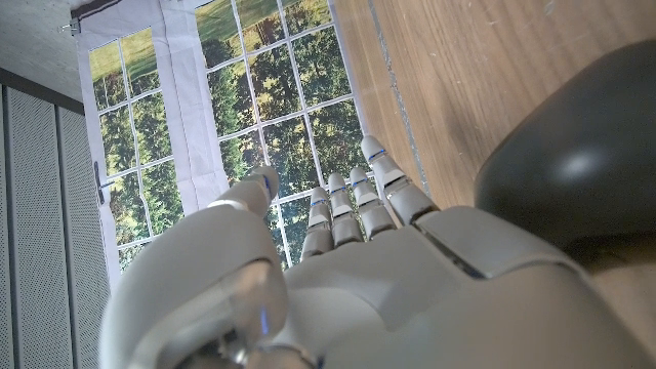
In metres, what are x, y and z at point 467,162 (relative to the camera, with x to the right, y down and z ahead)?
(0.118, -0.021, 0.186)

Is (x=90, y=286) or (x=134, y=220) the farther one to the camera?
(x=90, y=286)

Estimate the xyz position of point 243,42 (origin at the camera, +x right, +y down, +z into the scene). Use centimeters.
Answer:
(-22.8, -38.9, 65.2)

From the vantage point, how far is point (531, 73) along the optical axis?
0.113 metres

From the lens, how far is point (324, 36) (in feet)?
2.014

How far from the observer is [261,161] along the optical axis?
61.1 cm

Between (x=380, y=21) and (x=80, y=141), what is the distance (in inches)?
65.13

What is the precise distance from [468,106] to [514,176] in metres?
0.095

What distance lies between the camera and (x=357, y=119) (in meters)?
0.578

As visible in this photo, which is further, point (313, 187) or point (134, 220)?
point (134, 220)

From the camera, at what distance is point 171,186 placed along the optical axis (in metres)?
0.649

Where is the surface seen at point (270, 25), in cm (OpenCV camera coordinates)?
(-14.9, -42.9, 64.3)

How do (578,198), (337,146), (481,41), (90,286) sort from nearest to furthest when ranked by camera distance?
(578,198) < (481,41) < (337,146) < (90,286)

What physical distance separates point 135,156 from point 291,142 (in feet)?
1.565

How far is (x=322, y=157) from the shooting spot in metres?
0.584

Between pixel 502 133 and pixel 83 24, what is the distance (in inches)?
46.14

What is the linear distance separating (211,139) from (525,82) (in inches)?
26.54

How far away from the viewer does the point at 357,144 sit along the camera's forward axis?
0.572 m

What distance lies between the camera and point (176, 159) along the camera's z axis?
2.142ft

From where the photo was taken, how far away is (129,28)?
71.6 centimetres

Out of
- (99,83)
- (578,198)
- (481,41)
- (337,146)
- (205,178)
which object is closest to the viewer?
(578,198)

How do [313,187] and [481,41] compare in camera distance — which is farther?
[313,187]

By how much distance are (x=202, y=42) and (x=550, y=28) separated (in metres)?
0.806
